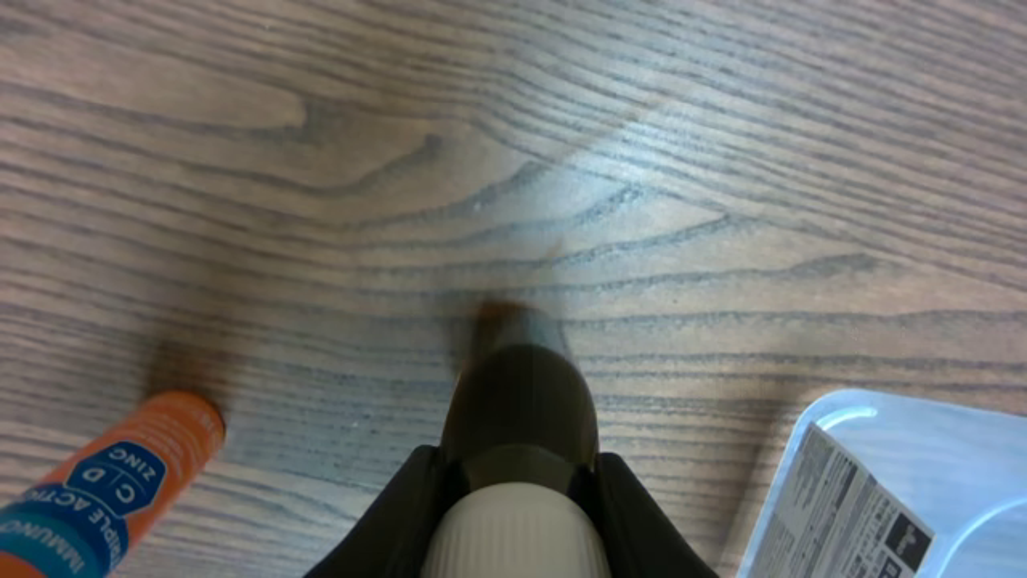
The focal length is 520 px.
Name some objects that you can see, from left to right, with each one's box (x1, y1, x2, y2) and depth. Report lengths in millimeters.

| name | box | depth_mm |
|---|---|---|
| orange and blue bottle | [0, 392, 225, 578] | 116 |
| white plastic container | [738, 390, 1027, 578] | 192 |

